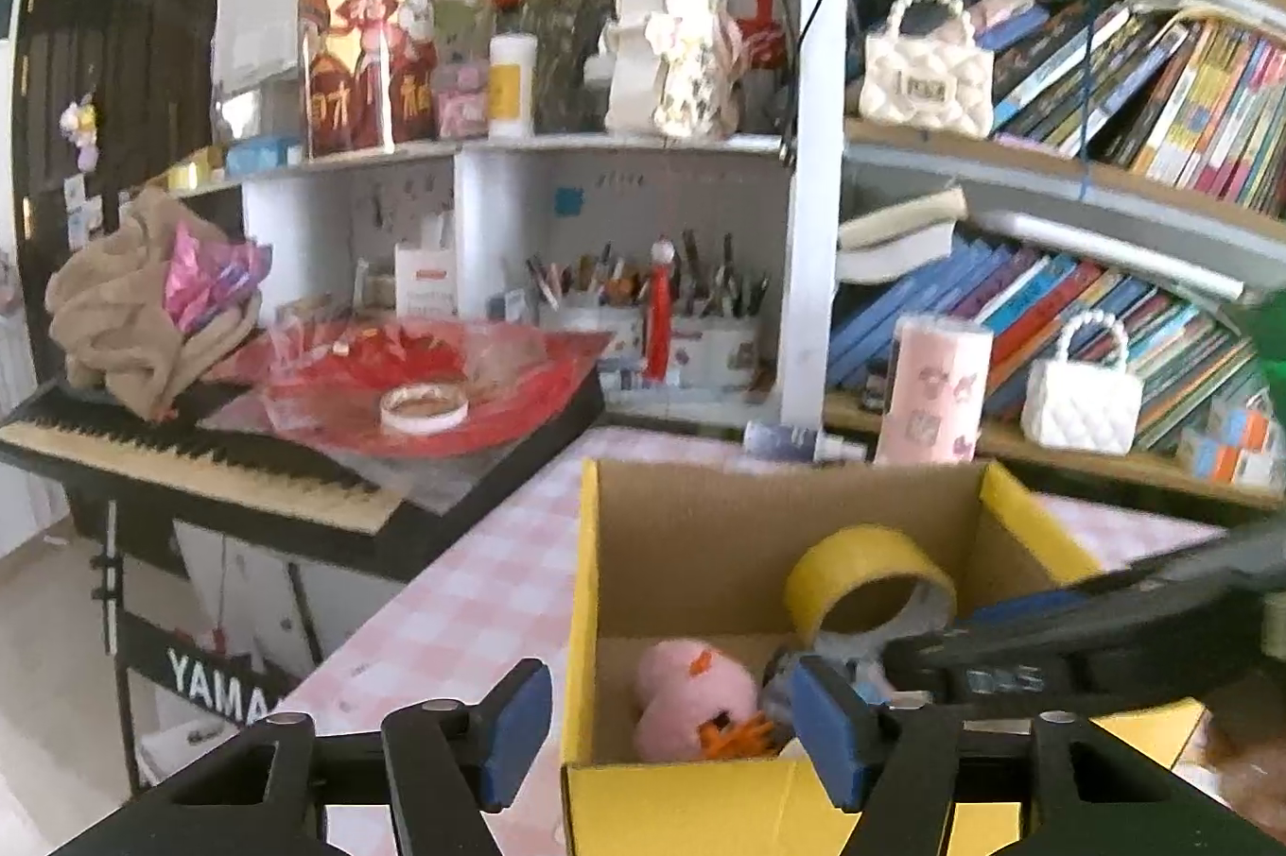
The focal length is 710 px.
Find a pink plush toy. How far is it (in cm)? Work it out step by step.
Position in the image: (695, 693)
Edge pixels: (640, 704), (757, 694)
Apparent size = sqrt((757 - 640)**2 + (704 - 694)**2) = 117 px
Actual size ~ 5.6 cm
Depth = focal length * actual size / apparent size = 710 * 5.6 / 117 = 34.0 cm
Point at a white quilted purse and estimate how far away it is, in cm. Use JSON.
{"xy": [1084, 407], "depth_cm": 61.4}
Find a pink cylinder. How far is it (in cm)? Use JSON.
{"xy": [942, 360], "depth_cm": 51.7}
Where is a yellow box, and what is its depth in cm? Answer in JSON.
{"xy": [684, 548], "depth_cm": 39.3}
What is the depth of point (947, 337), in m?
0.512
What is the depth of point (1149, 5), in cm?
45.3
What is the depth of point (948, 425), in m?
0.536
